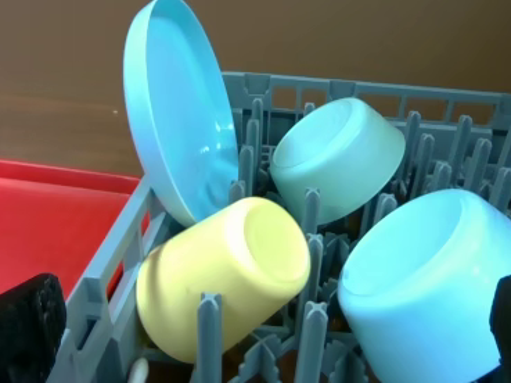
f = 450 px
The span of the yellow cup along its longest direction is 10.0 centimeters.
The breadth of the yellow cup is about 6.2 centimeters.
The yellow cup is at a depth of 21.9 centimeters.
